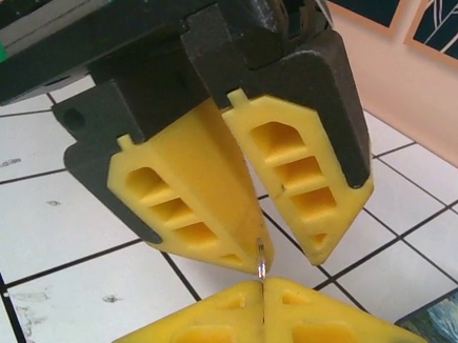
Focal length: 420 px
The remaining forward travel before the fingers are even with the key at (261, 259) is 3.2 cm.
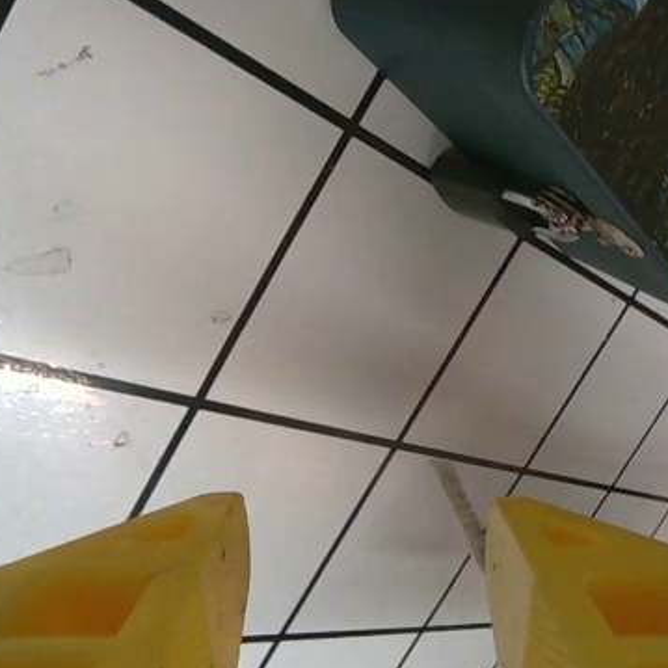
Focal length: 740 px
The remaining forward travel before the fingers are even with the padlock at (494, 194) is 14.7 cm.
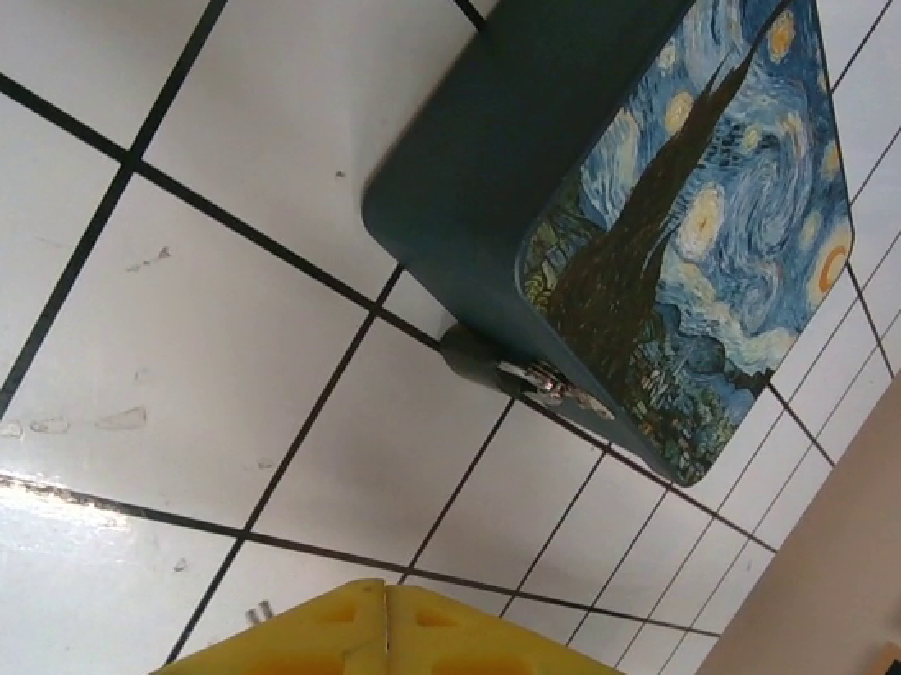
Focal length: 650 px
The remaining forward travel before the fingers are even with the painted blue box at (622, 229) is 10.9 cm.
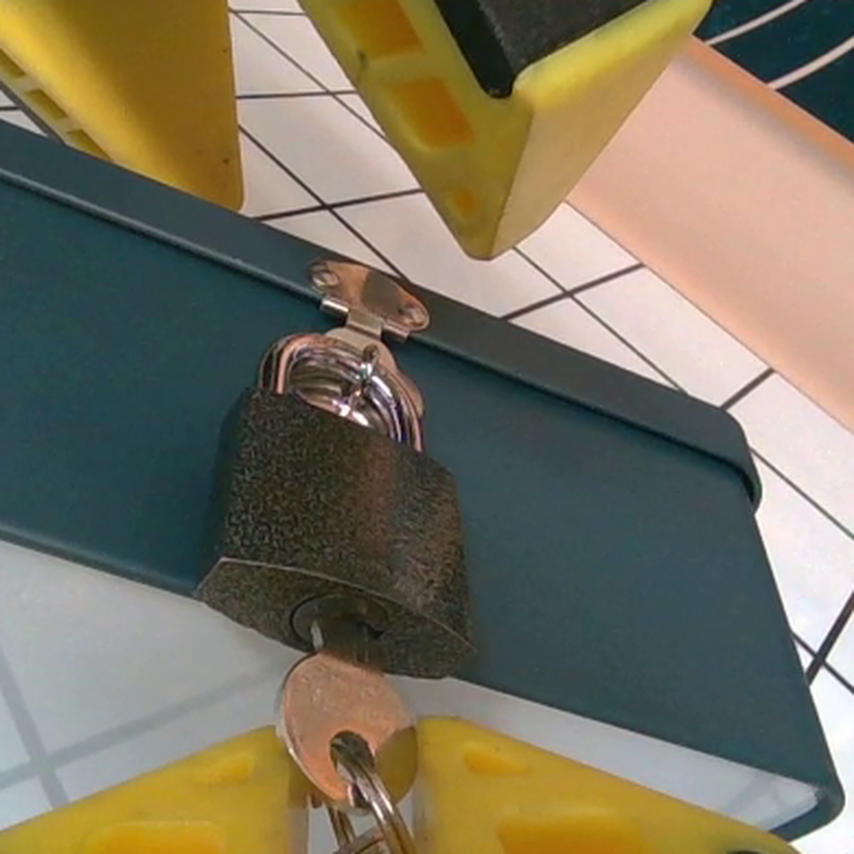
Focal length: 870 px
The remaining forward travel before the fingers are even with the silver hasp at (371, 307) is 6.4 cm.
